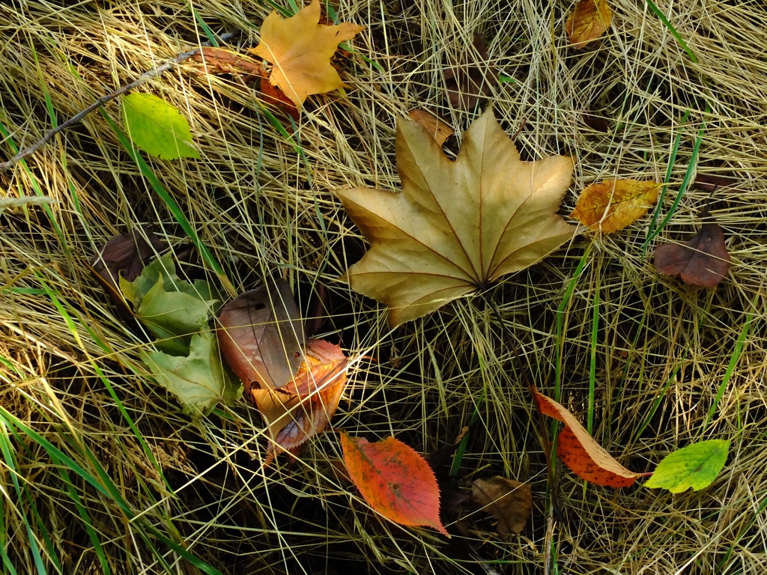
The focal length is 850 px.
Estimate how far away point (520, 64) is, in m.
0.584
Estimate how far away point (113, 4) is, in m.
0.581
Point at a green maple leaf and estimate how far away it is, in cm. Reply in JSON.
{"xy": [195, 375], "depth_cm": 50.8}
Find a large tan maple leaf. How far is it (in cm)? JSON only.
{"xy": [455, 218], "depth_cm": 51.8}
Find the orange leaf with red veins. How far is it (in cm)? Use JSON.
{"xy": [304, 397], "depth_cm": 51.8}
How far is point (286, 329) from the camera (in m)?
0.525
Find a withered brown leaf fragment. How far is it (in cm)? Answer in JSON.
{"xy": [263, 337], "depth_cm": 52.0}
